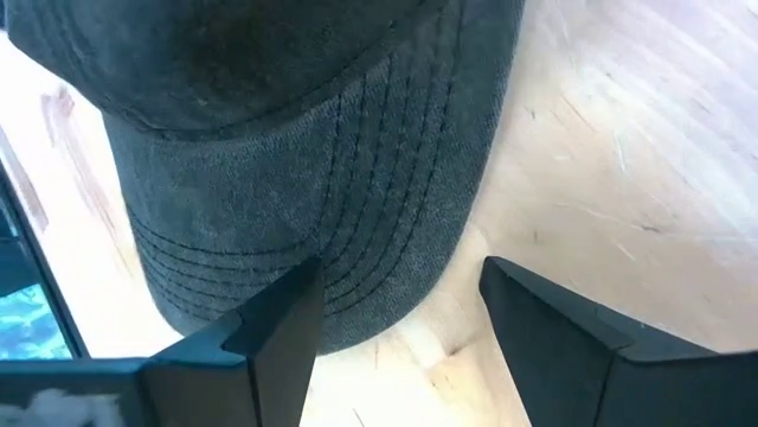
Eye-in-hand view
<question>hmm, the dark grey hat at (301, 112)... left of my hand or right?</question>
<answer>Left.</answer>
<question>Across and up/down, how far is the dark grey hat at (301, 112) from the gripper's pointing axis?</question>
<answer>Left by 0.032m, up by 0.045m.</answer>
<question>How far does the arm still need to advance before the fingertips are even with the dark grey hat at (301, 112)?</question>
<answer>~0.012m.</answer>
